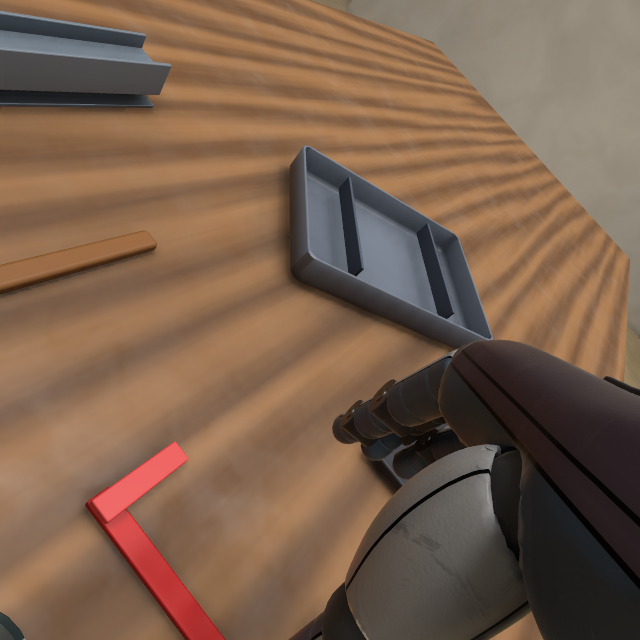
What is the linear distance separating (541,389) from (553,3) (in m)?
4.32

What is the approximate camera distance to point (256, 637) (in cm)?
21.6

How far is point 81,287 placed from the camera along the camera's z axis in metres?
0.26

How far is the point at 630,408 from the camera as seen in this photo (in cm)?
6.5

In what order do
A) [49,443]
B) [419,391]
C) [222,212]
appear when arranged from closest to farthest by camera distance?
[419,391] → [49,443] → [222,212]

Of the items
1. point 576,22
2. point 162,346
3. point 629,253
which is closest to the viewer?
point 162,346

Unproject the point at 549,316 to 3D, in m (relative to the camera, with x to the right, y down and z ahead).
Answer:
(0.331, -0.005, 0.673)

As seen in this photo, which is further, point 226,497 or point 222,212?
point 222,212

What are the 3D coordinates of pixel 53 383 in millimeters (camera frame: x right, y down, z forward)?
(-128, 31, 225)

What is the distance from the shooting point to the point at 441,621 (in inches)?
2.76

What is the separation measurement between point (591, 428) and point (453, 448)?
0.336 feet

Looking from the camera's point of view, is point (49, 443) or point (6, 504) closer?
point (6, 504)

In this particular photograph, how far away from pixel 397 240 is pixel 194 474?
35.6 centimetres

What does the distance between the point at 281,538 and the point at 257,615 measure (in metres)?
0.04

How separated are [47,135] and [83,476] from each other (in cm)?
22.8

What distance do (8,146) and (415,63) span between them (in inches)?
39.69

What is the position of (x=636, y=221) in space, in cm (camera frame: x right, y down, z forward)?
(240.0, -74.7, 354.2)

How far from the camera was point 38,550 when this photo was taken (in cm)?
18.7

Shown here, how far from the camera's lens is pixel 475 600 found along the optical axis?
6.8 centimetres

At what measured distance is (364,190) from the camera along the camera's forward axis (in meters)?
0.50

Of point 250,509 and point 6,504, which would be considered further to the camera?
point 250,509

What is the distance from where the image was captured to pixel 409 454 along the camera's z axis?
0.18 m

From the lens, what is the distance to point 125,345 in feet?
0.85
